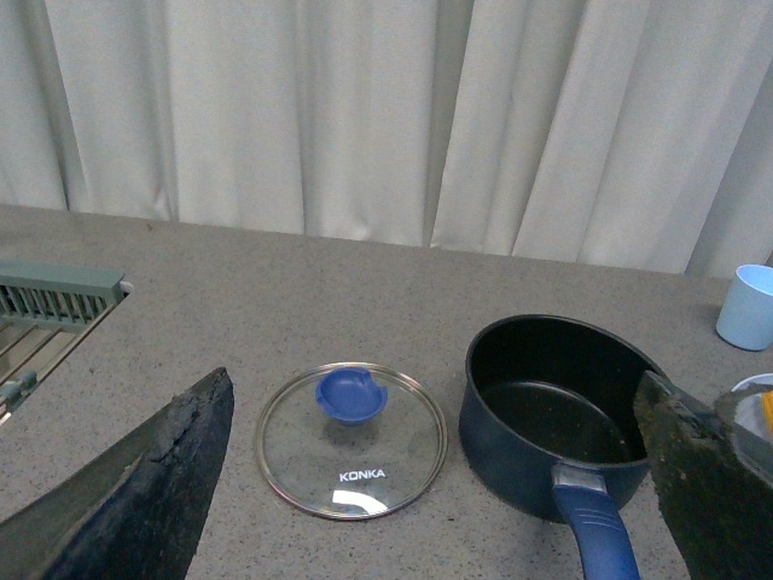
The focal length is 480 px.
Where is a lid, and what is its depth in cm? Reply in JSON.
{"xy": [349, 441], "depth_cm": 41.9}
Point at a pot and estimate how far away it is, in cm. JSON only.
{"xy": [515, 441], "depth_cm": 33.0}
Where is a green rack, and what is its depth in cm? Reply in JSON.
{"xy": [54, 296], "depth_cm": 61.6}
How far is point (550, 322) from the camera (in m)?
0.449
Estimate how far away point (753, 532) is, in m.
0.071
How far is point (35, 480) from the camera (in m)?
0.372
